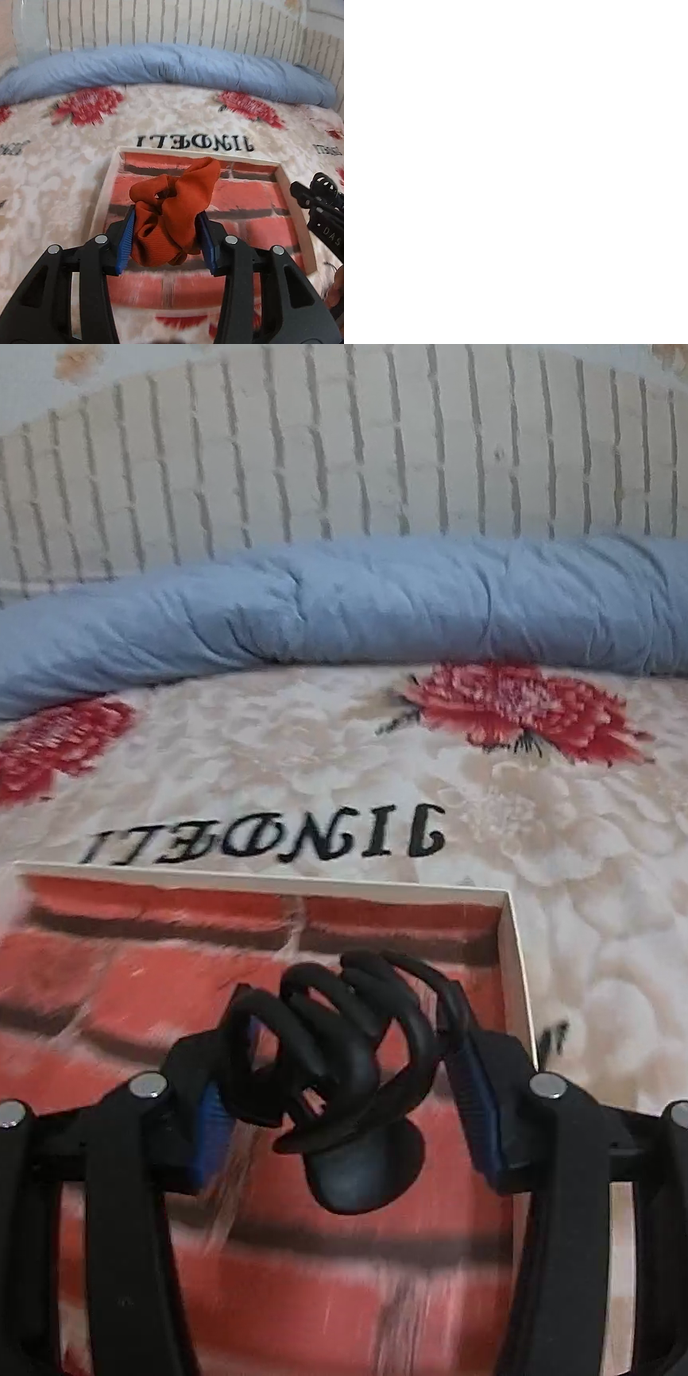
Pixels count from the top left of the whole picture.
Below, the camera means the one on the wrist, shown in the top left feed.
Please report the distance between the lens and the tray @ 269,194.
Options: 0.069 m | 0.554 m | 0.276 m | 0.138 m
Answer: 0.276 m
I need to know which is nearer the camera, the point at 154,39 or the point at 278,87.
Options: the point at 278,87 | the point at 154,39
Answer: the point at 278,87
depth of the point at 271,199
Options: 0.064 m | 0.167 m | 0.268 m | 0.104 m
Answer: 0.268 m
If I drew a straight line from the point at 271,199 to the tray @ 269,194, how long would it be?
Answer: 0.012 m
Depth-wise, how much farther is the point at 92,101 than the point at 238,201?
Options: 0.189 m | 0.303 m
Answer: 0.189 m
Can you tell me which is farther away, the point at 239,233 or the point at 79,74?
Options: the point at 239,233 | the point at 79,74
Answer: the point at 79,74
